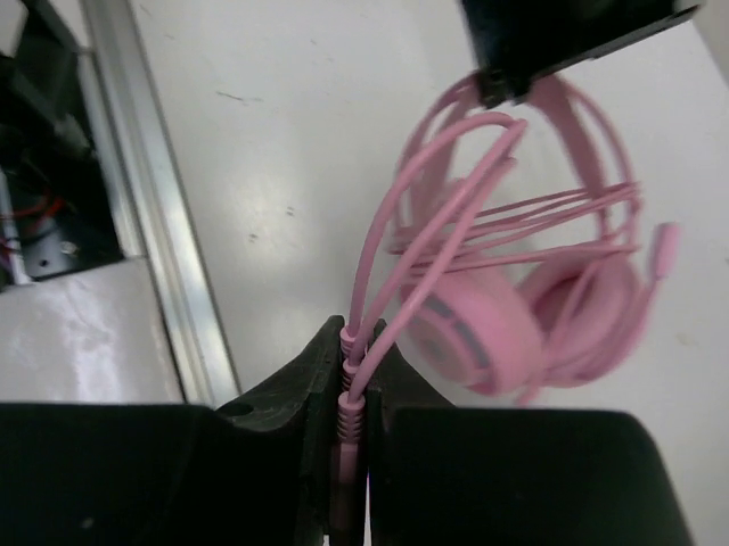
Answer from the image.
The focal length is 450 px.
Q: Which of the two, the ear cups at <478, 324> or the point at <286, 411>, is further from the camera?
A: The ear cups at <478, 324>
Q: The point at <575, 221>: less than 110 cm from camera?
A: Yes
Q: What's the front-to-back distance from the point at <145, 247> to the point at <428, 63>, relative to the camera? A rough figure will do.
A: 12 cm
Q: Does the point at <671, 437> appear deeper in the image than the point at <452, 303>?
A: Yes
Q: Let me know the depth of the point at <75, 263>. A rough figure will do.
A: 34 cm
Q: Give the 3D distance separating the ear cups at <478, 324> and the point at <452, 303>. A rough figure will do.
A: 2 cm
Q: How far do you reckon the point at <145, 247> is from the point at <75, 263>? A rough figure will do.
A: 5 cm
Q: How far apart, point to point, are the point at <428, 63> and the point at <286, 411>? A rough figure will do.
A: 49 cm
